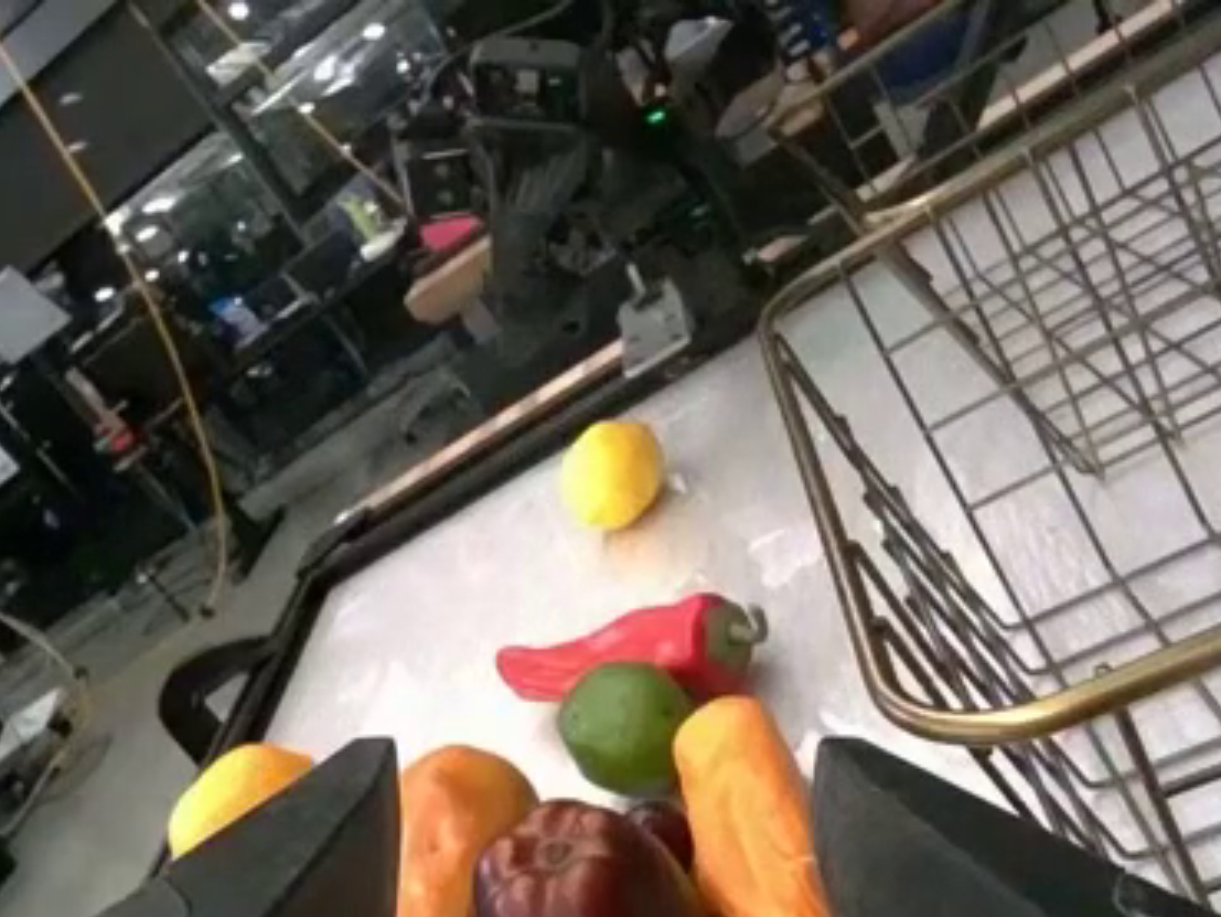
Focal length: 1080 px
> Which is it for the red pepper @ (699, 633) to reach the lemon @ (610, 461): farther from the camera, or closer to it?
Farther
> Does the lemon span less than 1 inch in width? True or false?
False
> Is the red pepper down or up from the lemon as it appears in the image?
Down
